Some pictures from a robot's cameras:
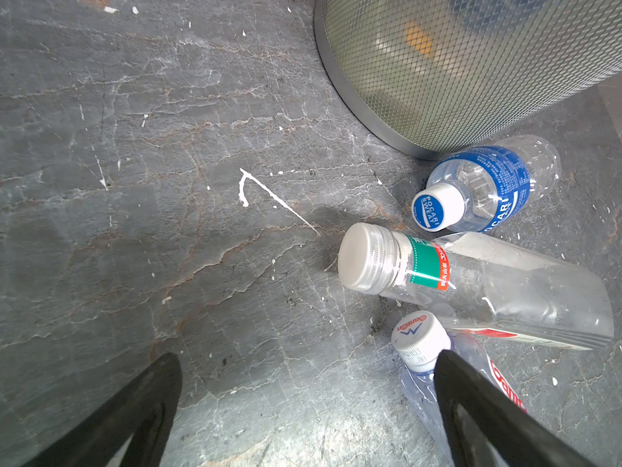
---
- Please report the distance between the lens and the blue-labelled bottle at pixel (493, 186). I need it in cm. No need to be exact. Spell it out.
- Nineteen centimetres
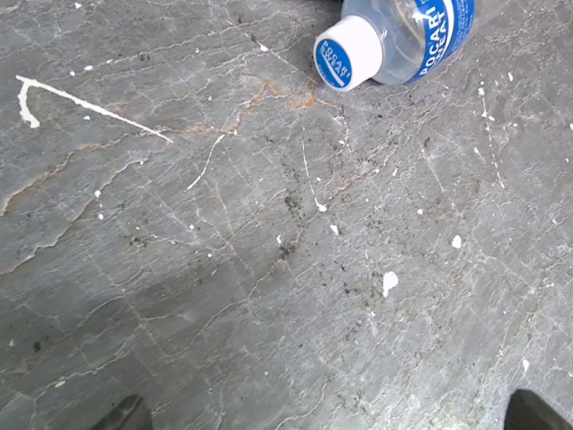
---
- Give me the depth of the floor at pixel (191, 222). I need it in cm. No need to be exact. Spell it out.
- Nineteen centimetres
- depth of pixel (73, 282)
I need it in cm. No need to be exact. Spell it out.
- Seventeen centimetres
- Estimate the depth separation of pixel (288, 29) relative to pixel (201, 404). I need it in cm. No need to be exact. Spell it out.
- Seven centimetres
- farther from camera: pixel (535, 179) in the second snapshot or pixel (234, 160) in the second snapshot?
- Pixel (535, 179) in the second snapshot
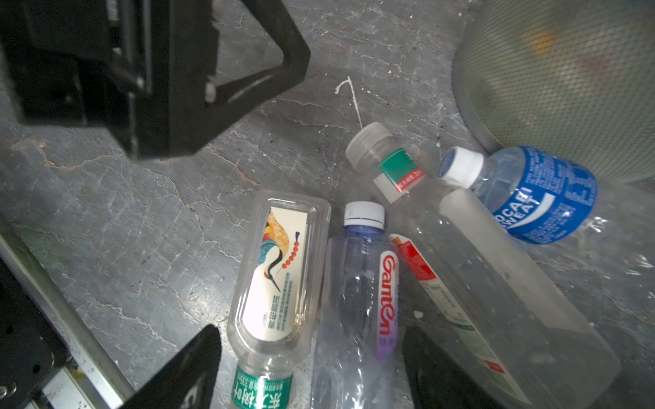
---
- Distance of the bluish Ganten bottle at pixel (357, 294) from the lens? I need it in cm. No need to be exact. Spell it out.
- Fifteen centimetres
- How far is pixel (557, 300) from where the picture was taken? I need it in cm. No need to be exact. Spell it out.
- Fourteen centimetres
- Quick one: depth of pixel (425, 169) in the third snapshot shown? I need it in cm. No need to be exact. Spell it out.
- Twenty-three centimetres
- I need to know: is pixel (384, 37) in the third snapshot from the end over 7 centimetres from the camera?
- Yes
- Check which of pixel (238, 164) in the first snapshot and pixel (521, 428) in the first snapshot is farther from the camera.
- Pixel (238, 164) in the first snapshot
